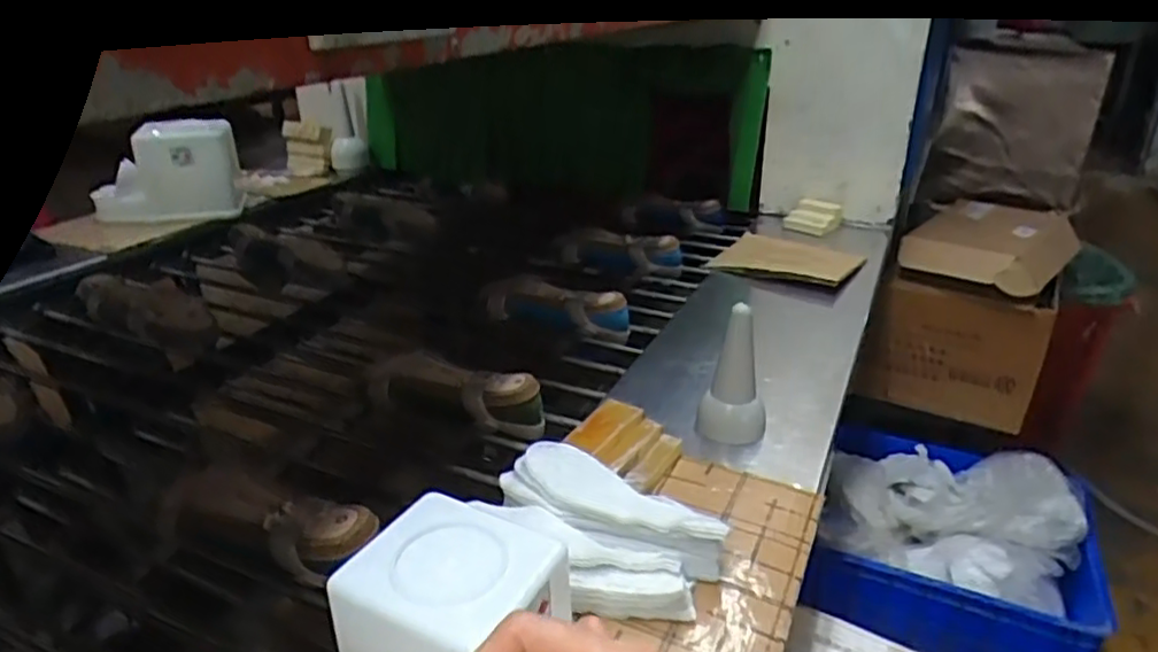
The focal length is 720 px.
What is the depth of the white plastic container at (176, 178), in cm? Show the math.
Edge pixels: (90, 194), (243, 194)
Real size ≈ 28.6 cm
Apparent size = 243 - 90 = 153 px
Depth = focal length × real size / apparent size = 720 × 28.6 / 153 = 134.6 cm
